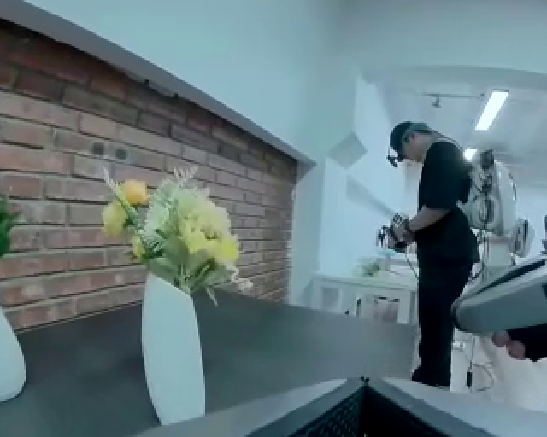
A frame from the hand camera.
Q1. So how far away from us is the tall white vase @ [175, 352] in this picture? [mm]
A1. 296 millimeters

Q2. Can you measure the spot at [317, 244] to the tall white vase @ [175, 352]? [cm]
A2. 132.4 centimeters

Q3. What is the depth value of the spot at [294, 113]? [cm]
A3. 134.8 centimeters

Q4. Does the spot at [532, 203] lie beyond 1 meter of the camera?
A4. Yes

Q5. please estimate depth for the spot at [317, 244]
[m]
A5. 1.563 meters

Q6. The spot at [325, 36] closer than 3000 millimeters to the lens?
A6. Yes

